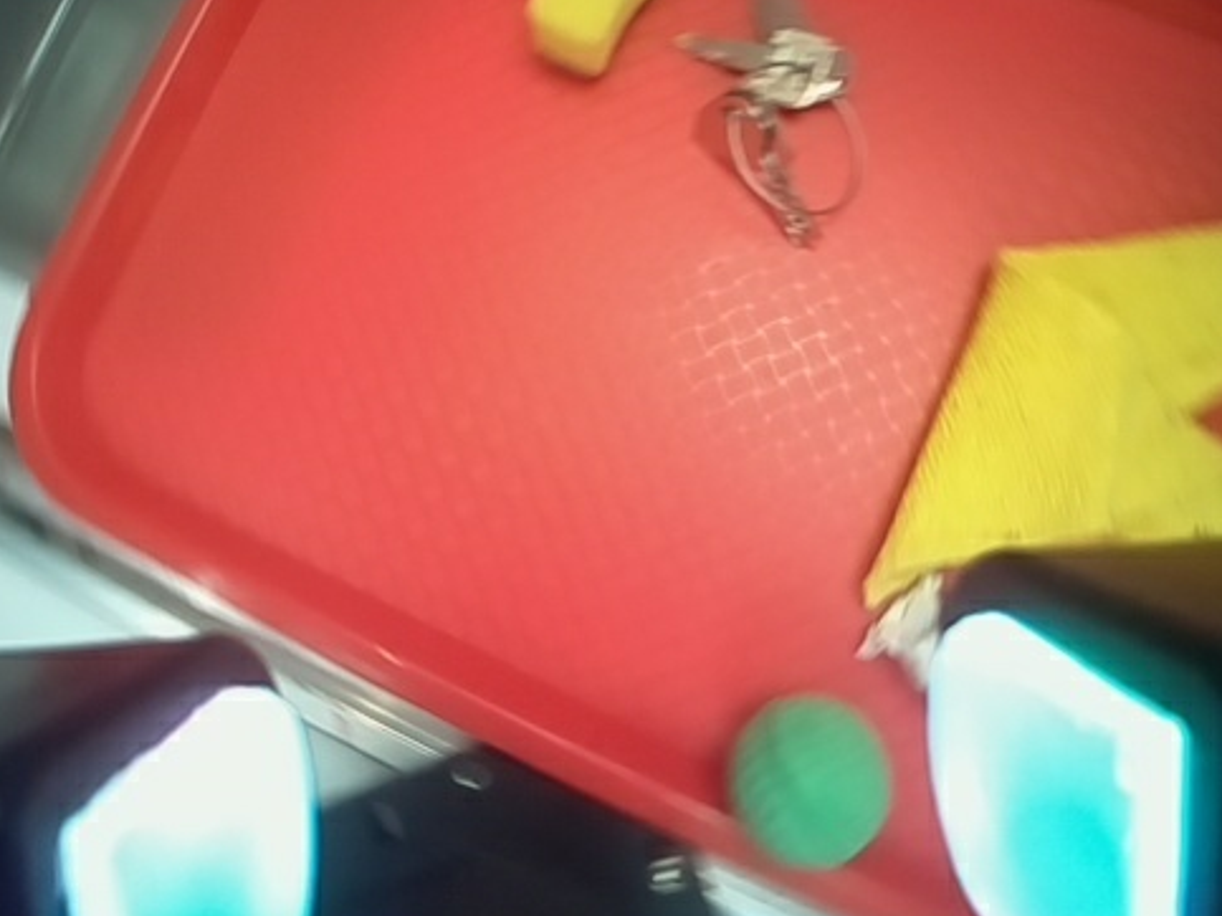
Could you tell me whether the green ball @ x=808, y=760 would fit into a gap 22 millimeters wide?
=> no
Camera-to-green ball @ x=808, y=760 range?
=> That's 194 millimeters.
